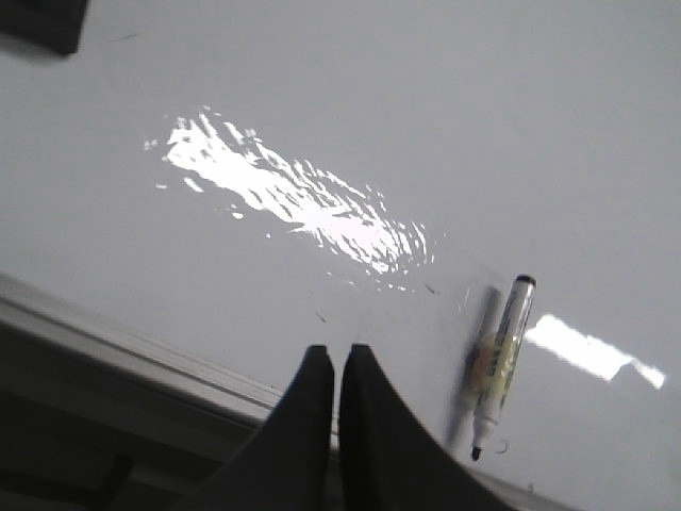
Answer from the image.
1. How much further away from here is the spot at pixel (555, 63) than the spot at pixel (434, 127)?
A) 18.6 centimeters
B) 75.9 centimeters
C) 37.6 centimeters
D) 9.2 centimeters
D) 9.2 centimeters
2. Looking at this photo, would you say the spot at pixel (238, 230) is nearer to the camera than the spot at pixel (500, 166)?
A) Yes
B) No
A) Yes
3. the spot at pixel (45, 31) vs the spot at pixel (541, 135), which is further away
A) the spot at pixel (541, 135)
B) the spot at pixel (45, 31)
A) the spot at pixel (541, 135)
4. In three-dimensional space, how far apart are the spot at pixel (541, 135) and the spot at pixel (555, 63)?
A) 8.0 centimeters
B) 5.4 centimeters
A) 8.0 centimeters
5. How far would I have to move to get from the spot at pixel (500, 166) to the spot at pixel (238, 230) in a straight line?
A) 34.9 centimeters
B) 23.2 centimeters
B) 23.2 centimeters
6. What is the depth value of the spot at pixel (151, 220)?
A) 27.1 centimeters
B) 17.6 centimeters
A) 27.1 centimeters
